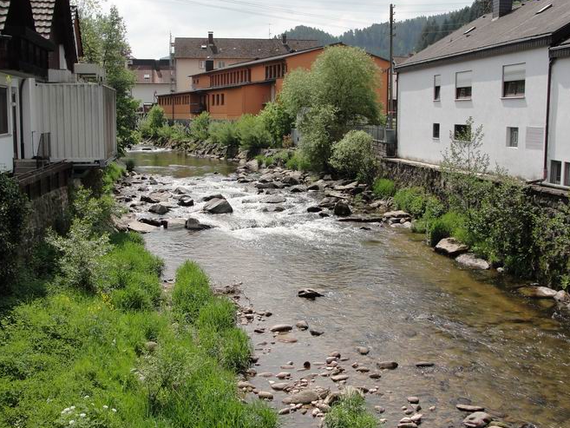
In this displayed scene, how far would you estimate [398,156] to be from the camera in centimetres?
3292

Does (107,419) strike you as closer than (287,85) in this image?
Yes

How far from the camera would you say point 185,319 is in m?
12.7

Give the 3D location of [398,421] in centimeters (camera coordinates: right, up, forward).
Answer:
(171, -311, 925)

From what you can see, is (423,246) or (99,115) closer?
(99,115)

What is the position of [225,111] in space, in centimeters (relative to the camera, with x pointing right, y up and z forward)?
(-646, 1106, 6649)

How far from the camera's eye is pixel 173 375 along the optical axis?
8.90 meters

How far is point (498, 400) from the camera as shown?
1001cm

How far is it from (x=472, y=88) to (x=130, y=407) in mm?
20654

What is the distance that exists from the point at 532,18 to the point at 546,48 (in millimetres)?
4064

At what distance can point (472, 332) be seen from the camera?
13075 millimetres

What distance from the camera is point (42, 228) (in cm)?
1419

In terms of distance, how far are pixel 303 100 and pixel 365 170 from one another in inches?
385

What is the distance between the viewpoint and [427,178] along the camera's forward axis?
26.3 meters

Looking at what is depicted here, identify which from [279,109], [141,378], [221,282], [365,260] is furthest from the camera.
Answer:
[279,109]

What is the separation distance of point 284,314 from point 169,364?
533 centimetres

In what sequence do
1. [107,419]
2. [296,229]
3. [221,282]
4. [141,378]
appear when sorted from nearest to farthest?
[107,419], [141,378], [221,282], [296,229]

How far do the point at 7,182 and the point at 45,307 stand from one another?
7.73 feet

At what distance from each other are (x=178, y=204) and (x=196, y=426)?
72.5ft

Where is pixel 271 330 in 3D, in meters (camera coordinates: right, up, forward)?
(-0.28, -2.46, 13.03)

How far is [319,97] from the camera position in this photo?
37605 mm

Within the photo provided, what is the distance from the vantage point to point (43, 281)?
11911 mm

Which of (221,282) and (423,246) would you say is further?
(423,246)
